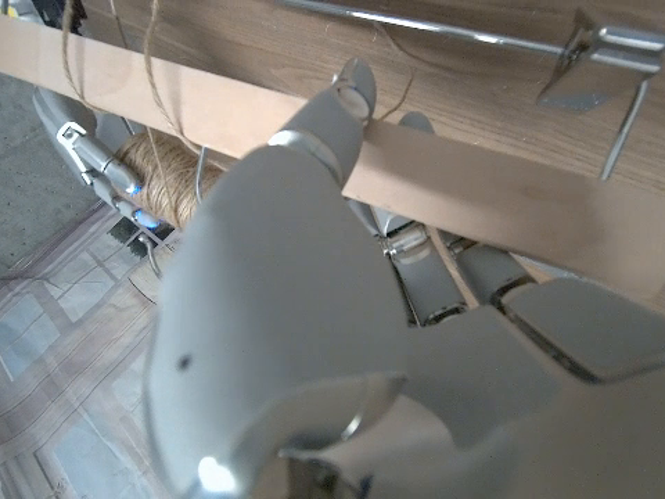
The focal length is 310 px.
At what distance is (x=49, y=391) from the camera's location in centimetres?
59.8

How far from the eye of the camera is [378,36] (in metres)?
0.288

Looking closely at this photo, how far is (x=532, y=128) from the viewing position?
25.4 centimetres

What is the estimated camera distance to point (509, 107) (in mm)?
255

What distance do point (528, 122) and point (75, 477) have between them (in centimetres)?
78.4

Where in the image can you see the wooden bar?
(480,208)

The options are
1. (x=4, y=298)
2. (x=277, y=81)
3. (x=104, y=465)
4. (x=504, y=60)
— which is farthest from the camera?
(x=4, y=298)

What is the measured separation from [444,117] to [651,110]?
0.144 metres

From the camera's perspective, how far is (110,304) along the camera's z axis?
687 mm

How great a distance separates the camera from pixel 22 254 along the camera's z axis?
816 mm

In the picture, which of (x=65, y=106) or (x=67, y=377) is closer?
(x=65, y=106)

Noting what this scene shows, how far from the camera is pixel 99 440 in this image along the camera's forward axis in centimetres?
53.8

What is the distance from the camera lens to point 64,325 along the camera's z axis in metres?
0.674

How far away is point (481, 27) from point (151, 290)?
28.77 inches

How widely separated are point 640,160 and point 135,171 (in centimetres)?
40.7

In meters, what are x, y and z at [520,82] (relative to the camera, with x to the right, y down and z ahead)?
(0.144, -0.118, 0.239)

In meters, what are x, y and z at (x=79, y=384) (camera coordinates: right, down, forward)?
(-0.492, 0.242, 0.596)

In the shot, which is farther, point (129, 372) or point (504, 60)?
point (129, 372)

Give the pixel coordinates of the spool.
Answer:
[164, 175]
